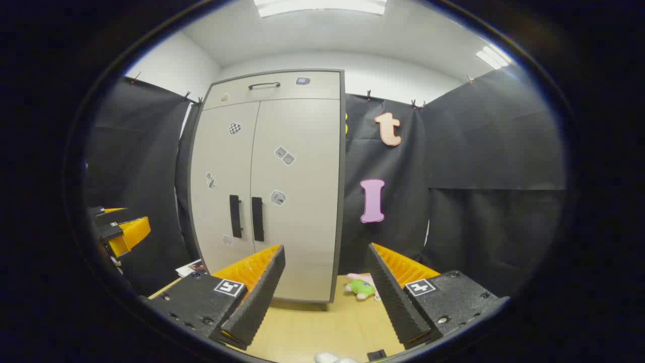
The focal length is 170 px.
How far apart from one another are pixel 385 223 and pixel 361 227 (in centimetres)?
17.2

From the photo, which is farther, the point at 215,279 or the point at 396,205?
the point at 396,205

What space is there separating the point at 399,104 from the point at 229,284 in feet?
4.62

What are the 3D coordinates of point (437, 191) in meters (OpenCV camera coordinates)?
(0.802, 0.051, 0.929)

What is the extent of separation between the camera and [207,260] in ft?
1.46

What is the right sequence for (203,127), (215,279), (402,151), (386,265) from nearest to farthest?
1. (215,279)
2. (386,265)
3. (203,127)
4. (402,151)

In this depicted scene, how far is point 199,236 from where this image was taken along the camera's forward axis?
44.0cm

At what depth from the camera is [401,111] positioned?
1023 millimetres

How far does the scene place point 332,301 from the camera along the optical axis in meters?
0.48

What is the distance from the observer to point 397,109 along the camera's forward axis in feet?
3.35

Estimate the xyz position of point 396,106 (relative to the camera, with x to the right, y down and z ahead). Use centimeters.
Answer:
(56.7, -70.0, 102.2)

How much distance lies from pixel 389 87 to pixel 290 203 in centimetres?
132.0

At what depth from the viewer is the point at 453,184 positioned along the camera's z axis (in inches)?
29.95

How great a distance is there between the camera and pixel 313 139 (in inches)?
17.84

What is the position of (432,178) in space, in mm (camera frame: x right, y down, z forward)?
(769, -54, 950)

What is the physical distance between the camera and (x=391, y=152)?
1.00 meters

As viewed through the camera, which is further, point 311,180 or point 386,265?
point 311,180

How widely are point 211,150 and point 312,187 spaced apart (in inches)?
15.08

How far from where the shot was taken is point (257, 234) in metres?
0.43

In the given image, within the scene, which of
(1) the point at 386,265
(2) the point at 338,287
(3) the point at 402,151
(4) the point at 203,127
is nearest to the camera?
(1) the point at 386,265

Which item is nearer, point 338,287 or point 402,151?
point 338,287

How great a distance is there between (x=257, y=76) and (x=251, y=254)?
29.37 inches

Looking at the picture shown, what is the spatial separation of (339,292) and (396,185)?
827mm
